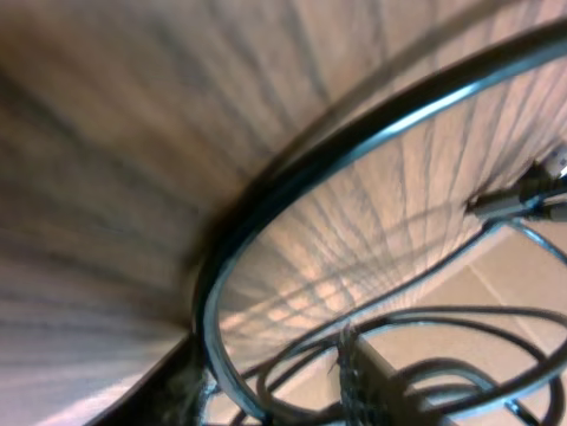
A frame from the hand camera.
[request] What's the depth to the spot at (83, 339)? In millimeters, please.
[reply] 68 millimeters
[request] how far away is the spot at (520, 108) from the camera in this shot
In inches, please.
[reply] 4.3 inches
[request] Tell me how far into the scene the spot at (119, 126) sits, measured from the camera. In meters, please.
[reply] 0.037 meters
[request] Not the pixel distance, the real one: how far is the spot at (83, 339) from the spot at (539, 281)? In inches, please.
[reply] 26.7 inches
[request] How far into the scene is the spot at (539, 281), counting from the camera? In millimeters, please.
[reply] 589 millimeters
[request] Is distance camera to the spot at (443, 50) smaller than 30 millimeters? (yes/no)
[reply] no
